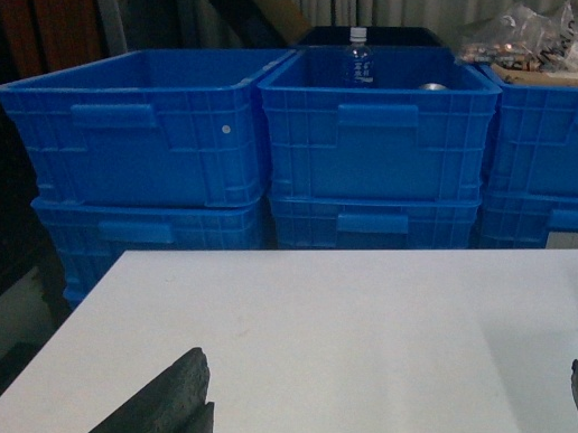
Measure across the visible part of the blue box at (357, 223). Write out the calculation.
Physical size ≈ 29.1 cm
Edge pixels: (276, 221), (471, 228)
Size in pixels = √((471 − 276)² + (228 − 221)²) = 195 px
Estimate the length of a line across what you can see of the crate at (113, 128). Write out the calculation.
Physical size ≈ 31.1 cm
Edge pixels: (18, 128), (266, 128)
Size in pixels = 266 − 18 = 248 px
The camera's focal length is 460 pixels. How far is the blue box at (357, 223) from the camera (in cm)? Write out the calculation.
Depth = focal length × physical size / size in pixels = 460 × 29.1 / 195 = 68.6 cm
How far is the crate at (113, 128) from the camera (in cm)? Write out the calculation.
Depth = focal length × physical size / size in pixels = 460 × 31.1 / 248 = 57.7 cm
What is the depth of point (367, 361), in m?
0.45
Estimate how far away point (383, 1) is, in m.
1.93
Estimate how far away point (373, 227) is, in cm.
65.9
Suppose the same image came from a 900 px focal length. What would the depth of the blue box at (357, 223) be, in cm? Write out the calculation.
Depth = focal length × physical size / size in pixels = 900 × 29.1 / 195 = 134.3 cm
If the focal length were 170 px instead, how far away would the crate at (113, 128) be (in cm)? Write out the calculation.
Depth = focal length × physical size / size in pixels = 170 × 31.1 / 248 = 21.3 cm
